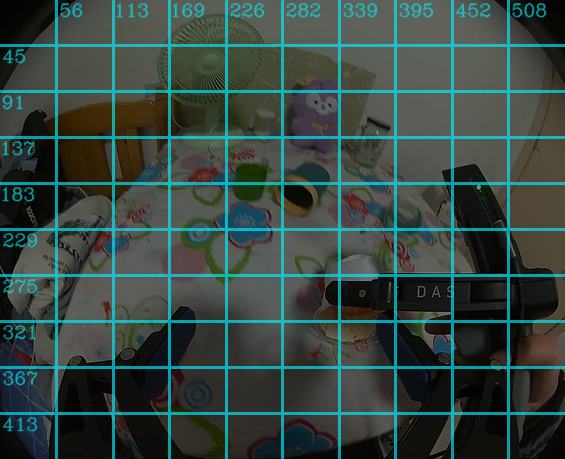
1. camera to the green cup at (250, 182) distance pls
The camera sees the green cup at (250, 182) at a depth of 32.0 centimetres.
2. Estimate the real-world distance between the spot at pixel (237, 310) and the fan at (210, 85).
From the spot at pixel (237, 310) to the fan at (210, 85) it is 41.2 centimetres.
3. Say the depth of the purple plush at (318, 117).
The distance between the camera and the purple plush at (318, 117) comes out to 50.0 centimetres.
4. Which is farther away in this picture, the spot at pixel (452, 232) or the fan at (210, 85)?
Given the spot at pixel (452, 232) and the fan at (210, 85), the farther one from the lens is the spot at pixel (452, 232).
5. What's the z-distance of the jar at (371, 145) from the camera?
The depth at the jar at (371, 145) is 52.8 centimetres.
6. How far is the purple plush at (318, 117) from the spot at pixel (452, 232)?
A string stretched from the purple plush at (318, 117) to the spot at pixel (452, 232) would measure 71.2 centimetres.
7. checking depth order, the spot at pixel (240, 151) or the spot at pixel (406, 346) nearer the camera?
Weighing the spot at pixel (240, 151) against the spot at pixel (406, 346) for camera distance, the nearer is the spot at pixel (406, 346).
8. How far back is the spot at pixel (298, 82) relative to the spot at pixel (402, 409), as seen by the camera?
The distance from the camera to the spot at pixel (298, 82) exceeds that to the spot at pixel (402, 409) by 31.4 centimetres.
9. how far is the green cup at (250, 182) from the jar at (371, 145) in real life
Measured point to point, the jar at (371, 145) and the green cup at (250, 182) are 40.6 centimetres apart.
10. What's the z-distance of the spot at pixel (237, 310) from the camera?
The distance from the camera to the spot at pixel (237, 310) is 21.9 centimetres.
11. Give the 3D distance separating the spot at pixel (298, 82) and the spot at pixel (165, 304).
The spot at pixel (298, 82) and the spot at pixel (165, 304) are 61.0 centimetres apart.
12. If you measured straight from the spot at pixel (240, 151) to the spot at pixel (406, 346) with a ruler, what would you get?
distance from the spot at pixel (240, 151) to the spot at pixel (406, 346) is roughly 50.6 centimetres
